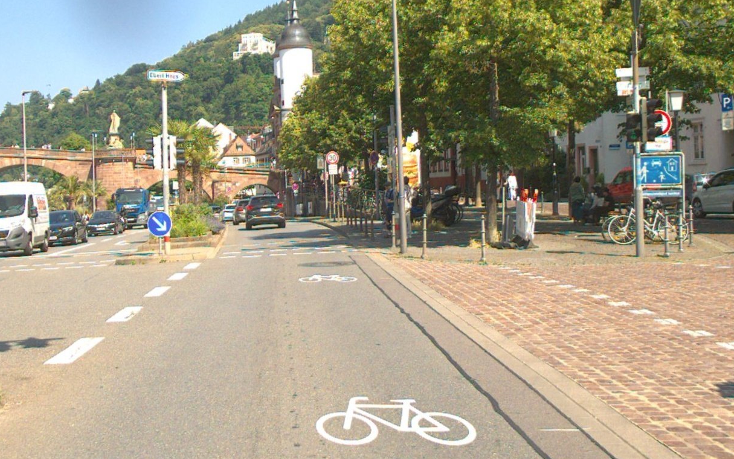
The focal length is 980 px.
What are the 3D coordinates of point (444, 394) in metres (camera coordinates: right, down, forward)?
(0.56, 1.16, 7.30)

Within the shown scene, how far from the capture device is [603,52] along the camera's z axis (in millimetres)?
21940

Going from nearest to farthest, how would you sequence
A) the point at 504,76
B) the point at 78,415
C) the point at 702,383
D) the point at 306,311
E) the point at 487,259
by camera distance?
the point at 78,415, the point at 702,383, the point at 306,311, the point at 487,259, the point at 504,76

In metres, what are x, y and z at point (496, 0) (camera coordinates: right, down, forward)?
(2.86, -4.85, 21.70)

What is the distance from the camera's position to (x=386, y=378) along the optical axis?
787cm

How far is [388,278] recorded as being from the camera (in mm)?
16693

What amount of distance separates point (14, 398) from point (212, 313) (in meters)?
5.28

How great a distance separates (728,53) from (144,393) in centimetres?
2262

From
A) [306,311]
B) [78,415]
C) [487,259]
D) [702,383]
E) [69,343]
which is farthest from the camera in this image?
[487,259]

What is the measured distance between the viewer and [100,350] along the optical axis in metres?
9.50

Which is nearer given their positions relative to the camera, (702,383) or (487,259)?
(702,383)

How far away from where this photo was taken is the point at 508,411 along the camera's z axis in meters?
6.81

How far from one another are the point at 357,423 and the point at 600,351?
3330 mm

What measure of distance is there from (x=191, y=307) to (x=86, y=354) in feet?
12.5

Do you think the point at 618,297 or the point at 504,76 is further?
the point at 504,76

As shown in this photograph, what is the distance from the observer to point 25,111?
4814 centimetres

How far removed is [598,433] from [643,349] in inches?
118

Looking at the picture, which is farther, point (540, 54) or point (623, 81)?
point (623, 81)

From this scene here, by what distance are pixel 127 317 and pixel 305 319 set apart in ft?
7.58

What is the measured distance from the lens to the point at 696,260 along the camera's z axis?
19.0 metres

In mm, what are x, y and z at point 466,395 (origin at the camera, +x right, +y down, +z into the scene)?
(725, 1157, 7308)

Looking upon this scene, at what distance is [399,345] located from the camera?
9.63m

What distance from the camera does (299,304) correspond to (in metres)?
13.2
